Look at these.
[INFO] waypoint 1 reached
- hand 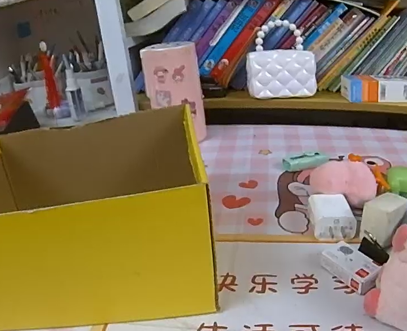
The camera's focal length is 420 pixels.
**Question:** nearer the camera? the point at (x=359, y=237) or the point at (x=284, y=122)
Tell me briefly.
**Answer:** The point at (x=359, y=237) is the nearer one.

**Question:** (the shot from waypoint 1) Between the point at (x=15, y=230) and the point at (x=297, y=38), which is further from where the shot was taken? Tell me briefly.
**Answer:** That's the point at (x=297, y=38).

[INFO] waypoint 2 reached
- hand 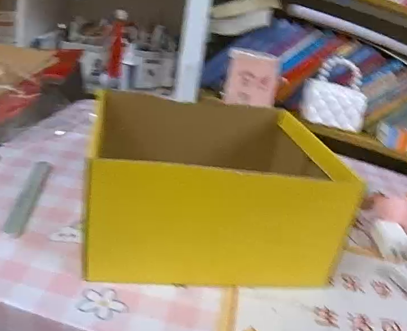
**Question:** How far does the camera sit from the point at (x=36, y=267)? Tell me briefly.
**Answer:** It's 34.5 centimeters away.

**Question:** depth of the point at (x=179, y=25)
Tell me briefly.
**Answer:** 103.9 centimeters or so.

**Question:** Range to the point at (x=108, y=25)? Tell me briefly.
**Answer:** It's about 98.4 centimeters away.

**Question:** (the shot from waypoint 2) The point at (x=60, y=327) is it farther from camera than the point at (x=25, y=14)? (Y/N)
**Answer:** N.

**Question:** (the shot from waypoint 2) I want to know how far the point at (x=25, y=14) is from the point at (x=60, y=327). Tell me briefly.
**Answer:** About 81.1 centimeters.

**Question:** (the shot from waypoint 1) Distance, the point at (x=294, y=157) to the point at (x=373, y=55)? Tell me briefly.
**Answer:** Straight line: 33.4 centimeters.

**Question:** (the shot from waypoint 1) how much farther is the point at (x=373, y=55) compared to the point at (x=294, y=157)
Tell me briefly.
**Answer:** 17.3 centimeters behind.

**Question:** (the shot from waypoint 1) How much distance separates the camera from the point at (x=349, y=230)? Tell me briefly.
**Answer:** The camera is 40.3 centimeters from the point at (x=349, y=230).

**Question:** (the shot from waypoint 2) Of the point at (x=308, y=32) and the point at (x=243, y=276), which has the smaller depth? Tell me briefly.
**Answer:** Pretty sure it's the point at (x=243, y=276).

